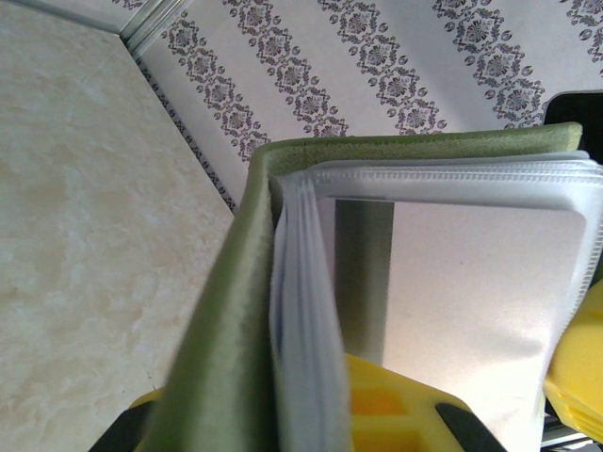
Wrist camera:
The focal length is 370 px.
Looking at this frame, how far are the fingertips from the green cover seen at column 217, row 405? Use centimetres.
Distance is 4.0 cm.
